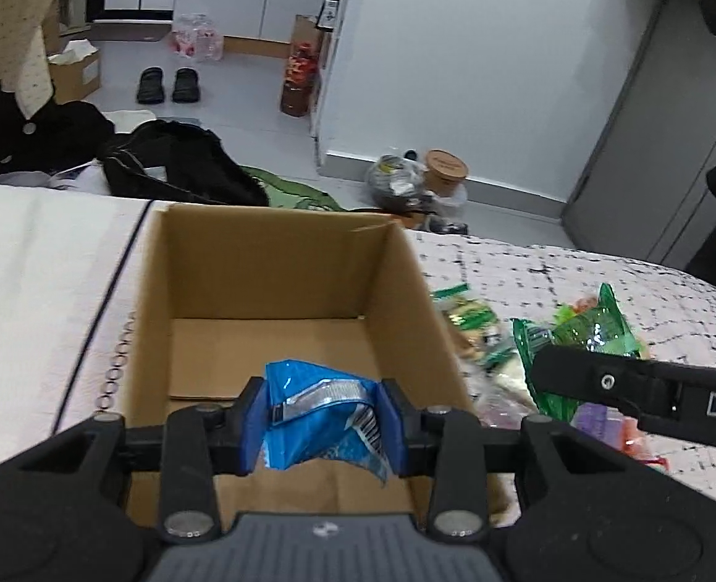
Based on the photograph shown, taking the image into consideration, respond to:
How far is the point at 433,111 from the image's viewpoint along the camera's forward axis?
1342mm

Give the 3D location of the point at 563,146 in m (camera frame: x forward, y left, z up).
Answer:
(1.431, -0.726, 0.494)

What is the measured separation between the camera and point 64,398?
0.246 m

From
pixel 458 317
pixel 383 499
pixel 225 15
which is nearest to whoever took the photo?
pixel 383 499

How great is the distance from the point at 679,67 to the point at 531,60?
49.2 centimetres

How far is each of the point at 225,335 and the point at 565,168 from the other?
1.530 meters

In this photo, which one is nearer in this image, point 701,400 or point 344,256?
point 701,400

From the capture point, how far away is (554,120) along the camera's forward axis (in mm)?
1362

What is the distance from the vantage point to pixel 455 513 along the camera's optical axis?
6.3 cm

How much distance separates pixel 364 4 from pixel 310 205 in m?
0.605

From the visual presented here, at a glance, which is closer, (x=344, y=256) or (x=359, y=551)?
(x=359, y=551)

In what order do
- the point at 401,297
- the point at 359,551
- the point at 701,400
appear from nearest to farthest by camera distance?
1. the point at 359,551
2. the point at 701,400
3. the point at 401,297

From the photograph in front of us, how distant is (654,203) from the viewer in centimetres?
116.2

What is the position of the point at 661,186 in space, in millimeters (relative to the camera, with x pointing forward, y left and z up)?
(1134, -922, 301)

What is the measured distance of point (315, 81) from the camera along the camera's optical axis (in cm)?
157.8

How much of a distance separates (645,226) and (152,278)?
1404 mm

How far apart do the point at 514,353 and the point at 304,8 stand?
231.1 cm

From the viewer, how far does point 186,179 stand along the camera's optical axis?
91.6cm

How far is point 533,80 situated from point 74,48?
5.573 feet

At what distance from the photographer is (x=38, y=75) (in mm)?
662

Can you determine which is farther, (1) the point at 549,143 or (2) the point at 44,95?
(1) the point at 549,143

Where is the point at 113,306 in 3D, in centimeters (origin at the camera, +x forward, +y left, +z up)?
(31.0, 18.3, -1.3)

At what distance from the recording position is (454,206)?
4.386 ft
